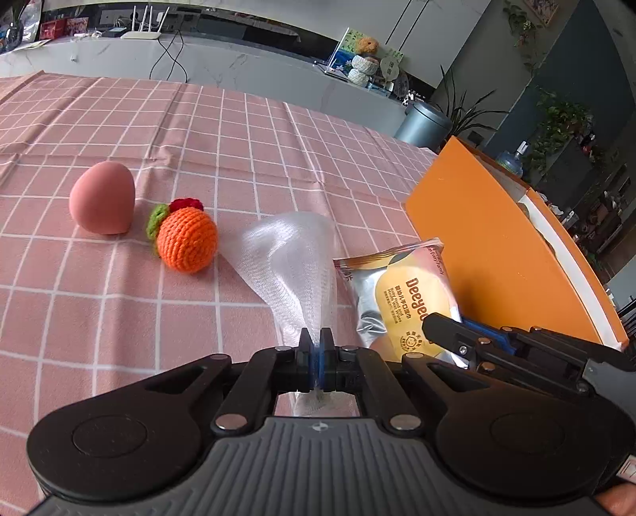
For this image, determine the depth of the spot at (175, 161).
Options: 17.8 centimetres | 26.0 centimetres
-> 26.0 centimetres
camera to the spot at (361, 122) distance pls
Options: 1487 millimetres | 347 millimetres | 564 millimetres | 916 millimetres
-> 1487 millimetres
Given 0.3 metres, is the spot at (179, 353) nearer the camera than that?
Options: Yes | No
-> Yes
